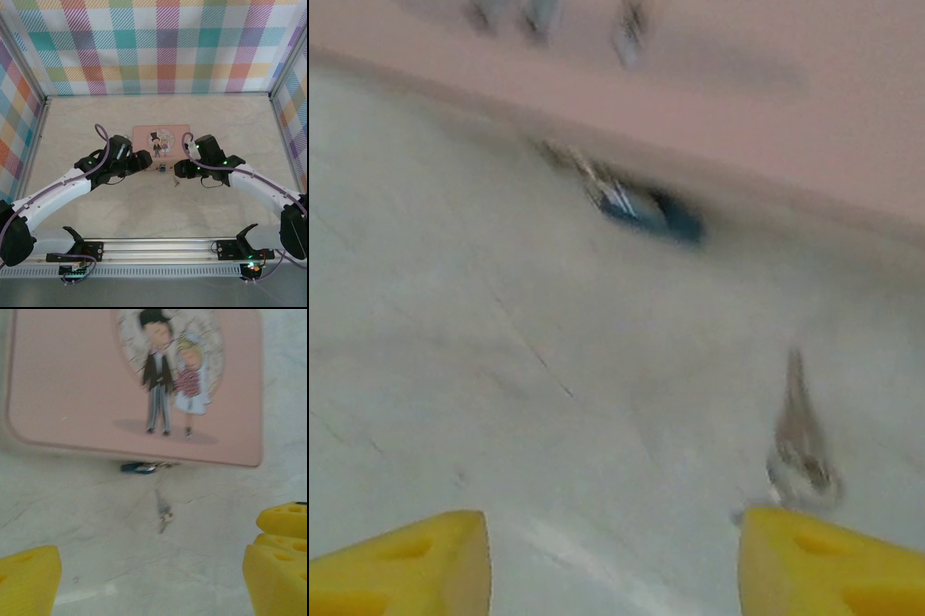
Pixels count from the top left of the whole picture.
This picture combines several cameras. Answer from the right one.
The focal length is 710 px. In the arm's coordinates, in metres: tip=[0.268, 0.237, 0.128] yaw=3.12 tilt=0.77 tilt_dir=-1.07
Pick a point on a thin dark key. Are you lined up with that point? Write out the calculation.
Thin dark key: pixel (803, 439)
Spot straight below the gripper: (795, 474)
Error right in the picture: about 0.003 m
Error up in the picture: about 0.010 m
Picture right, in the arm's axes = (cos(yaw), sin(yaw)) = (cos(3.12), sin(3.12)) = (-1.000, 0.022)
Picture up, in the arm's axes = (-sin(yaw), cos(yaw)) = (-0.022, -1.000)
Move = error right * picture right + error up * picture up = 0.003 * (-1.000, 0.022) + 0.010 * (-0.022, -1.000) = (-0.003, -0.010) m
New position = tip + move = (0.268, 0.237) + (-0.003, -0.010) = (0.265, 0.227) m
Length of the move = sqrt((-0.003)^2 + (-0.010)^2) = 0.010 m
Lined up (within 0.02 m)? 0.010 < 0.02, so yes
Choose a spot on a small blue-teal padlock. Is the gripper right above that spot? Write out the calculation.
Small blue-teal padlock: pixel (649, 210)
Spot straight below the gripper: (795, 474)
Error right in the picture: about -0.022 m
Error up in the picture: about 0.068 m
Picture right, in the arm's axes = (cos(yaw), sin(yaw)) = (cos(3.12), sin(3.12)) = (-1.000, 0.022)
Picture up, in the arm's axes = (-sin(yaw), cos(yaw)) = (-0.022, -1.000)
Move = error right * picture right + error up * picture up = -0.022 * (-1.000, 0.022) + 0.068 * (-0.022, -1.000) = (0.021, -0.068) m
New position = tip + move = (0.268, 0.237) + (0.021, -0.068) = (0.289, 0.169) m
Length of the move = sqrt(0.021^2 + (-0.068)^2) = 0.071 m
Lined up (within 0.02 m)? 0.071 >= 0.02, so no
